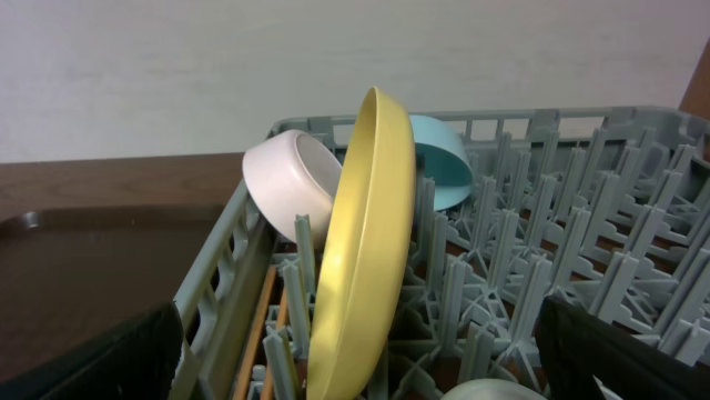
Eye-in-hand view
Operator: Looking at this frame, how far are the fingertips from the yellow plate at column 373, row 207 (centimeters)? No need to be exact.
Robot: 6 centimeters
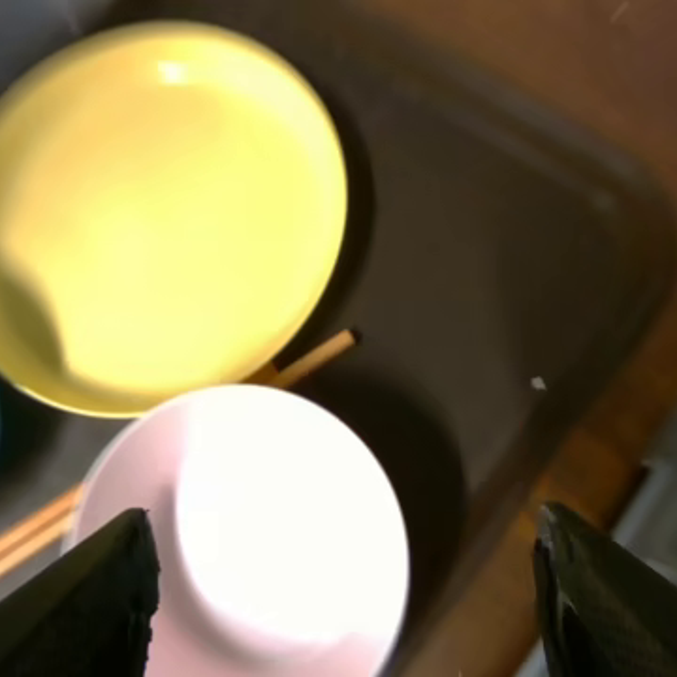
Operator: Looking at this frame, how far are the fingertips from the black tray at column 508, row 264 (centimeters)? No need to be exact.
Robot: 19 centimeters
